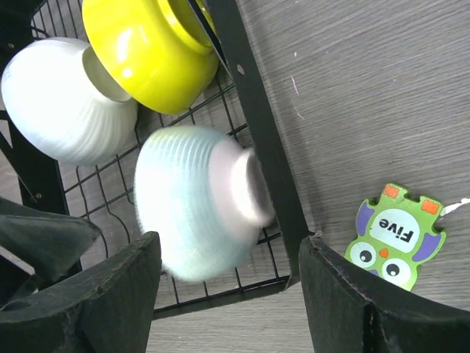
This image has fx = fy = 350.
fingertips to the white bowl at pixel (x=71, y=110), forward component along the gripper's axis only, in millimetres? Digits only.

152

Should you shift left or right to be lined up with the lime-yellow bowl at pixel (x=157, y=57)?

left

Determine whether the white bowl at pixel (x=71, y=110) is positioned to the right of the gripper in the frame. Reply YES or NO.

NO

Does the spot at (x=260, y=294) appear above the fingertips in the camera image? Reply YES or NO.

NO

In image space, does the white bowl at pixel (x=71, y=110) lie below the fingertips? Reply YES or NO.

NO

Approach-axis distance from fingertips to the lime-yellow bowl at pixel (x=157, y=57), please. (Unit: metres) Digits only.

0.144

